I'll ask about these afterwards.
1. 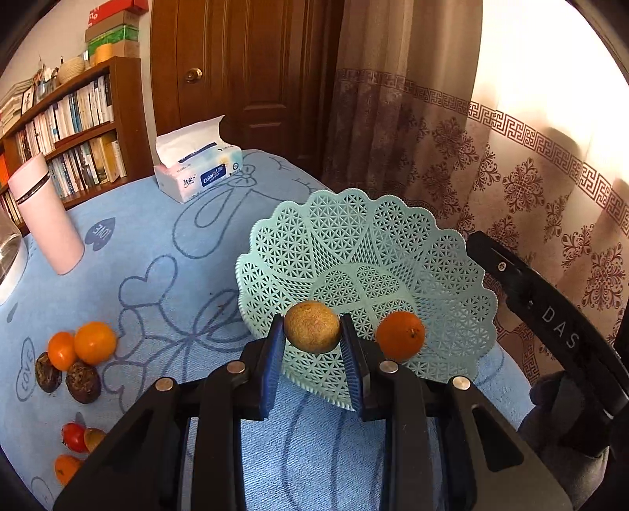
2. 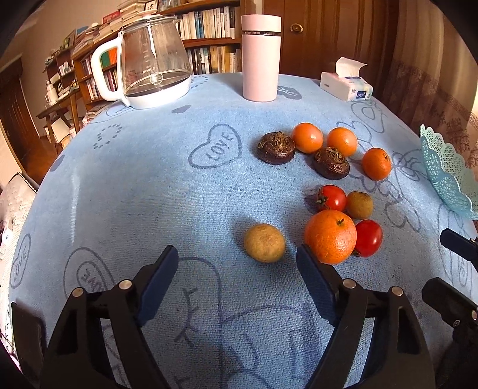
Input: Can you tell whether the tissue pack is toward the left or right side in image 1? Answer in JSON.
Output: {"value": "left"}
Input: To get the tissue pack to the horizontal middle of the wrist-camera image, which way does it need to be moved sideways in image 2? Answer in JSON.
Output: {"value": "left"}
